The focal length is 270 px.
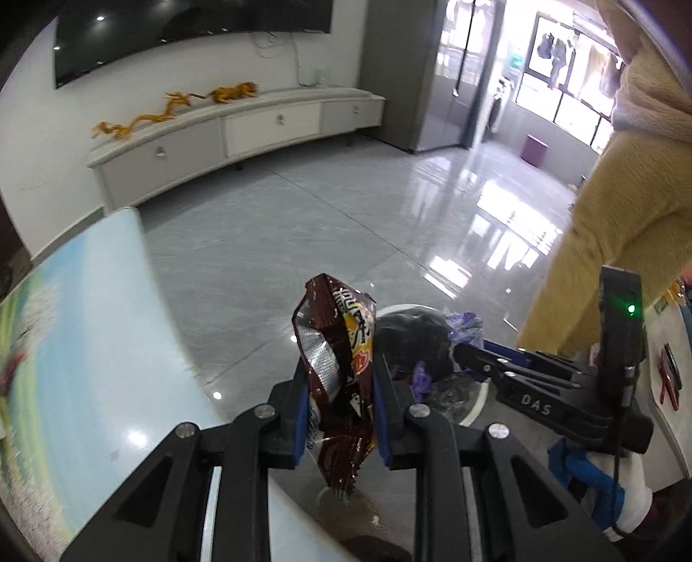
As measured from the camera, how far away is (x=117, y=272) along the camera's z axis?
0.670ft

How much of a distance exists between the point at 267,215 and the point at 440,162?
137.9cm

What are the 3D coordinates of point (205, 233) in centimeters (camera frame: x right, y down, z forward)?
(-54.0, -22.8, 92.8)

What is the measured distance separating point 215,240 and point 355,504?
942 millimetres

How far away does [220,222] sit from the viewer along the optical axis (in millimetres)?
978

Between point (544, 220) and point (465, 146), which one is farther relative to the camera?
point (465, 146)

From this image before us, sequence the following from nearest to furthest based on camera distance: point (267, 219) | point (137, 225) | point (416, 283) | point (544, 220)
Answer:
point (137, 225)
point (416, 283)
point (267, 219)
point (544, 220)

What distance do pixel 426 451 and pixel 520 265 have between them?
1288 mm

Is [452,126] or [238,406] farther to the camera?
[452,126]

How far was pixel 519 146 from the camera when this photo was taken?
2.638 m

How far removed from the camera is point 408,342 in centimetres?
46.7

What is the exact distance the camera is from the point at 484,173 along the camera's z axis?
1.746m

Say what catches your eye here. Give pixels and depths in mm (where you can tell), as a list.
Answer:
- bin [476, 404]: 352 mm
- brown snack wrapper [342, 372]: 103 mm
- worktop [87, 346]

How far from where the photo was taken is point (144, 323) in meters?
0.176

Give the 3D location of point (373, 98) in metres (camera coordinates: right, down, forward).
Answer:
(0.204, -1.305, 1.439)

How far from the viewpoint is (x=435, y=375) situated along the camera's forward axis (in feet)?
1.554

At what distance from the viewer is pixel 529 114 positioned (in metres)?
2.259

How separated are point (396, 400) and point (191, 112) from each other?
1.396m
